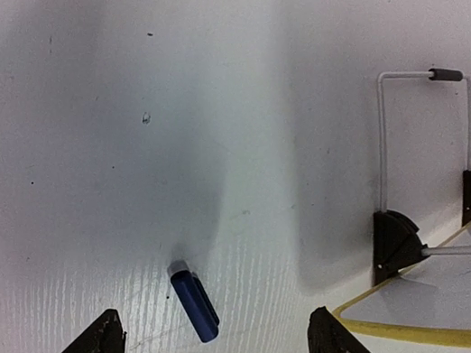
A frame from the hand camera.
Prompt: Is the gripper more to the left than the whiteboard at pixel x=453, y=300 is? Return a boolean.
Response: true

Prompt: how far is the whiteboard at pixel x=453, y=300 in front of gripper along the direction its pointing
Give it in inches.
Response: about 0.5 in

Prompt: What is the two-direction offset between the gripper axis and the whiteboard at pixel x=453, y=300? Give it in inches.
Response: right: 4.6 in and down: 0.9 in

